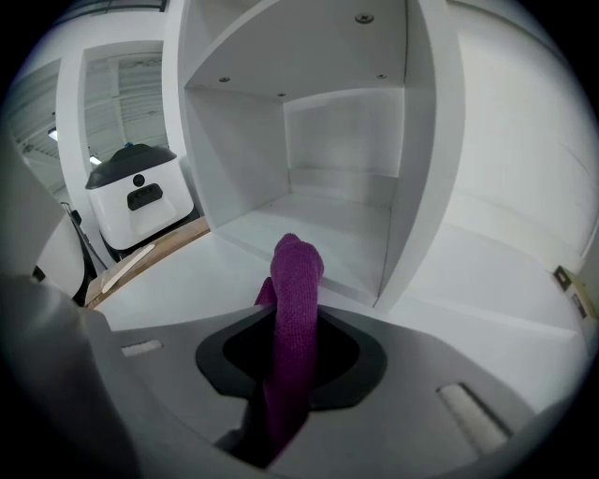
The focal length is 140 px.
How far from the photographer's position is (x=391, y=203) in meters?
0.248

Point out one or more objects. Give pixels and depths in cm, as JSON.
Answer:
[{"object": "purple cloth", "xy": [297, 281], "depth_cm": 8.6}]

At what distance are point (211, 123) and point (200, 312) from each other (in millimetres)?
254

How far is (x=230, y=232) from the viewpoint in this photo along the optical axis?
0.220m

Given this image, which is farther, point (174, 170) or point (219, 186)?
point (174, 170)

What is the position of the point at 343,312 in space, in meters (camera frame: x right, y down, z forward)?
(0.029, 0.051, 0.083)

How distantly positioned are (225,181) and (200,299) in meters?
0.186

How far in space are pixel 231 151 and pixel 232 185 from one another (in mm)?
61

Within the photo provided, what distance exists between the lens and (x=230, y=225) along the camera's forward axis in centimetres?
23.7

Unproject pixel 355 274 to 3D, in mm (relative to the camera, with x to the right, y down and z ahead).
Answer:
(57, 40, 133)

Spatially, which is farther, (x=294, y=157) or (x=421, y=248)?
(x=294, y=157)

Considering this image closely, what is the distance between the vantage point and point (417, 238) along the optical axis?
0.217 feet

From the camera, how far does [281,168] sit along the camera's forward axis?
1.060ft

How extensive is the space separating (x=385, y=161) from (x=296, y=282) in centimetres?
28.4

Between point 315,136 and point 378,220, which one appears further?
point 315,136

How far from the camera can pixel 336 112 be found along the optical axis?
0.233m

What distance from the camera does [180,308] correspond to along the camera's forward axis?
0.380ft

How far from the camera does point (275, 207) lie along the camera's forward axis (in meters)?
0.294
